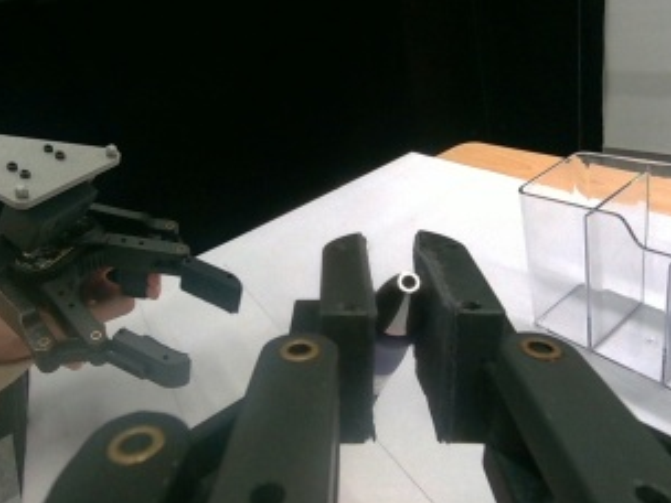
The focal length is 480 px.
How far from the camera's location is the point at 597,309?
0.860ft

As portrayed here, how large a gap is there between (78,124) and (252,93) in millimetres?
394

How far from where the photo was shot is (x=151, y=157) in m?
1.098

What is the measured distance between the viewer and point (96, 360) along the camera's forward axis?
0.817 ft

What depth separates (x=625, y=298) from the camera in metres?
0.242

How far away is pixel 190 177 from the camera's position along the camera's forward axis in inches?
45.64

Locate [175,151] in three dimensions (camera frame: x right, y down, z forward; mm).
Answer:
(-372, -234, 1122)

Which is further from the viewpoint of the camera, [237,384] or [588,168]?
[237,384]

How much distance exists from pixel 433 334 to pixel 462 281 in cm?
1.1

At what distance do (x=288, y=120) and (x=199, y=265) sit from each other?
101.9cm

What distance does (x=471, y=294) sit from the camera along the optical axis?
79 millimetres

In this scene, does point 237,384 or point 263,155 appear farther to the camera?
point 263,155

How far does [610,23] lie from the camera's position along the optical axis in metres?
1.538

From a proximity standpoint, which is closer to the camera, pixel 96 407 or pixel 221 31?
pixel 96 407

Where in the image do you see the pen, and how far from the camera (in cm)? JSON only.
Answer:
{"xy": [402, 298], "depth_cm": 9.3}

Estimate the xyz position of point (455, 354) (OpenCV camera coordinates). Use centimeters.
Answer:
(1.9, 1.6, 7.6)

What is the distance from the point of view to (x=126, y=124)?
105.0 centimetres

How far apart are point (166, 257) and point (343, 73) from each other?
112.0cm
